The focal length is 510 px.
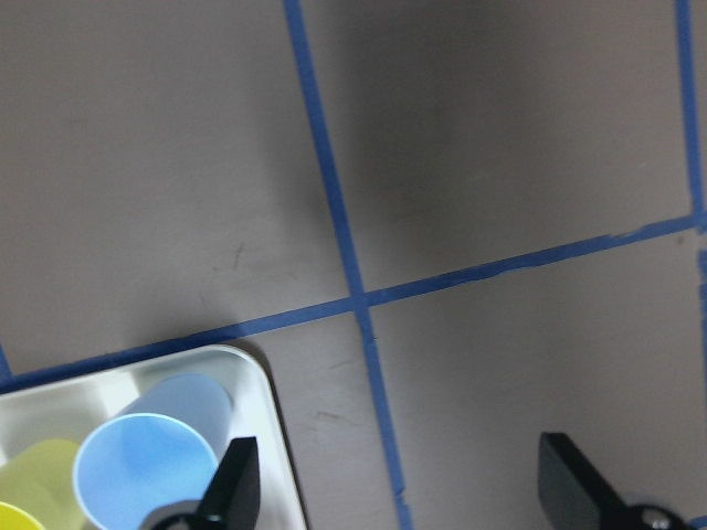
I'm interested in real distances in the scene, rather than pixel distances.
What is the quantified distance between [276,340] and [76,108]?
19.1cm

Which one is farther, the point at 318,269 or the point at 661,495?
the point at 661,495

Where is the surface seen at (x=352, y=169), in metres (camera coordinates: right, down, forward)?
(-0.002, -0.063, 0.329)

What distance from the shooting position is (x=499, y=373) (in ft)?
1.191

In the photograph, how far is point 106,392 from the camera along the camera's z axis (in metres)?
0.345

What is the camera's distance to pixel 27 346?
1.111 ft

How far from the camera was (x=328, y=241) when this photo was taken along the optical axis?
0.337m

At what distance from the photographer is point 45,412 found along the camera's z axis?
345 mm

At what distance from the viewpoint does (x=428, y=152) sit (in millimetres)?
330

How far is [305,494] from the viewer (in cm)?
37.2

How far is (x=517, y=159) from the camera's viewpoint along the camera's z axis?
33.5 centimetres

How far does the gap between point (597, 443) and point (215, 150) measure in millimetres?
340

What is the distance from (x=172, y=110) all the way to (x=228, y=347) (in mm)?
153

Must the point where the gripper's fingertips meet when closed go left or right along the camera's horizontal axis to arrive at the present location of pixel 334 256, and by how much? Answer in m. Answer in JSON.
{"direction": "left", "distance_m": 0.027}

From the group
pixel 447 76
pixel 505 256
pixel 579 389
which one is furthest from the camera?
pixel 579 389

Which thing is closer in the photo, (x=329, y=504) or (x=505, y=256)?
(x=505, y=256)

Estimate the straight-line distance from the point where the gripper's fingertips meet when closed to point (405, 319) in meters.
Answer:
0.193

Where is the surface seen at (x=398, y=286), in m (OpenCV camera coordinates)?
(0.028, 0.013, 0.346)

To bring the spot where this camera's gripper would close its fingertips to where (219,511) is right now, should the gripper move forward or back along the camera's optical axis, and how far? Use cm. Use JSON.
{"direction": "back", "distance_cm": 4.5}

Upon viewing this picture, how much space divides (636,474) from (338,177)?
31.5 centimetres

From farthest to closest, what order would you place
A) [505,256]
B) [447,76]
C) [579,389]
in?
[579,389]
[505,256]
[447,76]

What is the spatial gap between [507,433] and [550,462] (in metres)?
0.245

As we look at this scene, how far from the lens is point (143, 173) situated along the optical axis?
32.2cm

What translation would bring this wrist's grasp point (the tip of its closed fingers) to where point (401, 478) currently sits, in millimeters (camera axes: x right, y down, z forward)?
(20, 97, 214)

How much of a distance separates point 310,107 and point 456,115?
0.093 m

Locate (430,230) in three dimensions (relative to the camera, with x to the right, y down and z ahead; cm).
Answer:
(4.9, -2.5, 34.0)

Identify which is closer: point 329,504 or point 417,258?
point 417,258
